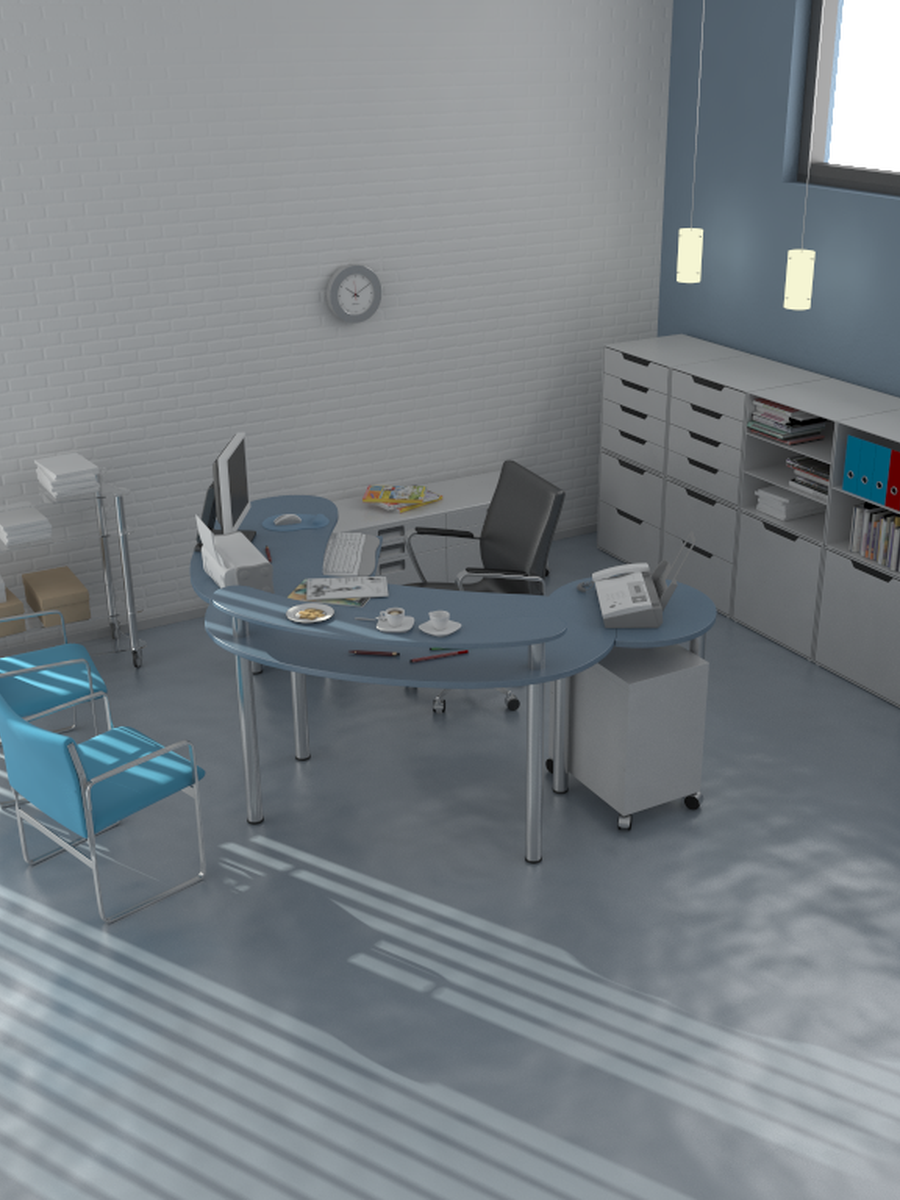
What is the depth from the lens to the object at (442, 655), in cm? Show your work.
Edge pixels: (409, 661), (468, 650)
Real size parallel to the image plane: about 20.0 cm
Apparent size = sqrt((468 - 409)^2 + (661 - 650)^2) = 60 px
Focal length: about 1390 px
Depth = focal length * real size / apparent size = 1390 * 20.0 / 60 = 463.3 cm
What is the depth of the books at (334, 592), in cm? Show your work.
Edge pixels: (290, 593), (380, 593)
Real size parallel to the image plane: about 33.7 cm
Apparent size = 380 - 290 = 90 px
Depth = focal length * real size / apparent size = 1390 * 33.7 / 90 = 520.5 cm
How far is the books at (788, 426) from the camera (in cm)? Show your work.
Edge pixels: (748, 423), (824, 429)
Real size parallel to the image plane: about 35.0 cm
Apparent size = sqrt((824 - 748)^2 + (429 - 423)^2) = 76 px
Depth = focal length * real size / apparent size = 1390 * 35.0 / 76 = 640.1 cm
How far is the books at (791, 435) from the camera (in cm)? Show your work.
Edge pixels: (748, 432), (824, 433)
Real size parallel to the image plane: about 35.2 cm
Apparent size = sqrt((824 - 748)^2 + (433 - 432)^2) = 76 px
Depth = focal length * real size / apparent size = 1390 * 35.2 / 76 = 643.8 cm
